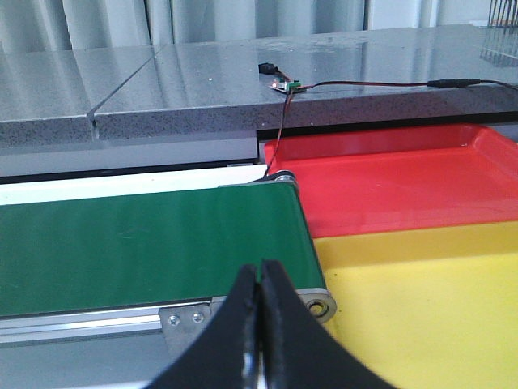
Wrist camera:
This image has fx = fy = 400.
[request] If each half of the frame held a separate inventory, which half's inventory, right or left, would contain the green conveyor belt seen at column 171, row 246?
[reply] left
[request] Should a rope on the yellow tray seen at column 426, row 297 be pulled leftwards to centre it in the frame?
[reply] yes
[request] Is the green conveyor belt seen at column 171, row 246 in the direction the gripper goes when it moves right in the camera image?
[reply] no
